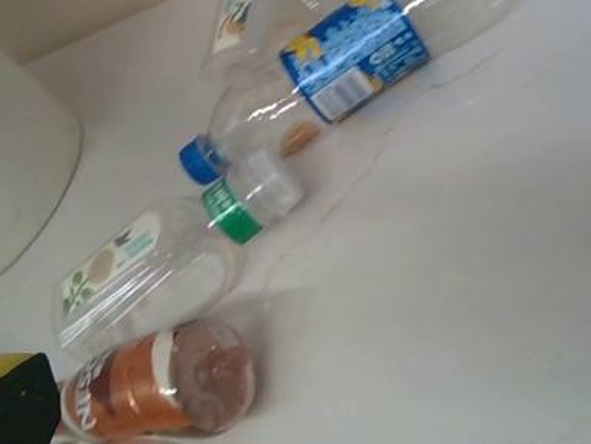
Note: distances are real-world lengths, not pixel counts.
1. How much is the distance from the spot at x=293, y=437 to the spot at x=176, y=26?
Approx. 439 mm.
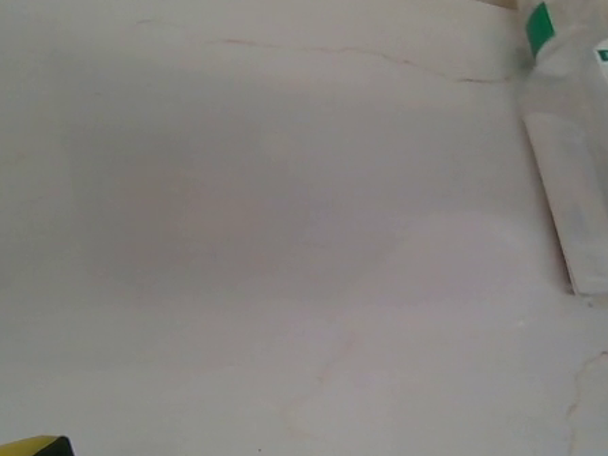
2. How much is the distance from the spot at x=138, y=176 to the spot at x=89, y=223?
Approx. 29 mm.
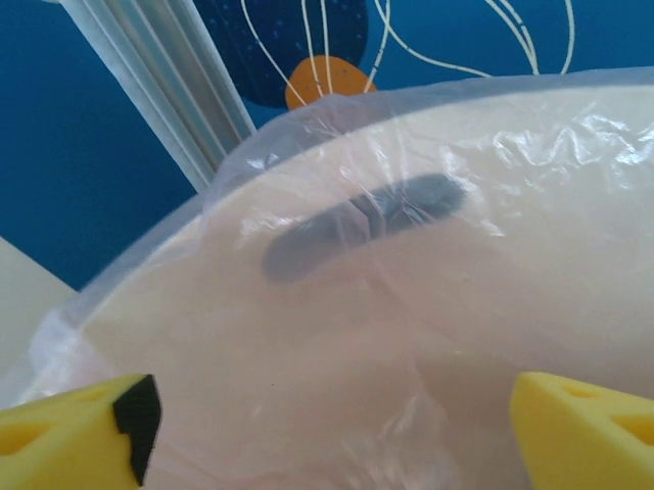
3. How much is the distance from the spot at x=86, y=166 to the spot at x=442, y=52?
Approx. 188 mm.
